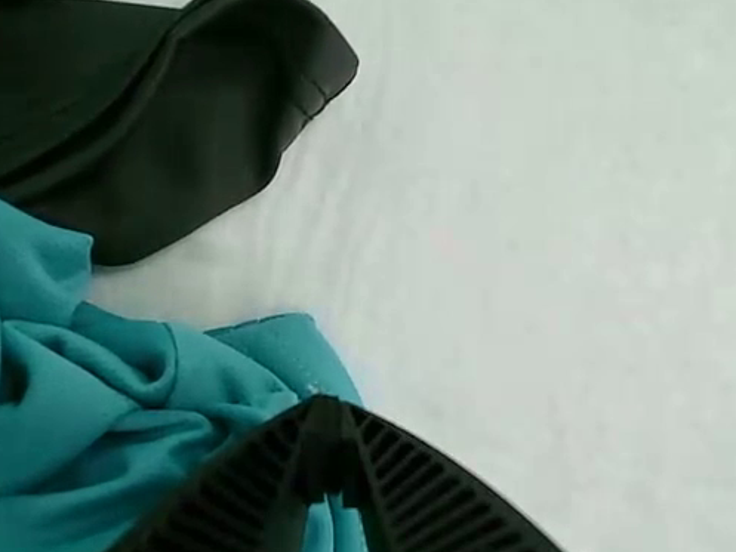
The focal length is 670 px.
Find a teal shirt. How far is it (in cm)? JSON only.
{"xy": [57, 429], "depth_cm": 12.6}
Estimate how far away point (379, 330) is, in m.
0.168
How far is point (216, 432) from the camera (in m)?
0.139
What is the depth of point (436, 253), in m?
0.172
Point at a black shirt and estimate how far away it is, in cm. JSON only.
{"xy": [131, 104], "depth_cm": 15.2}
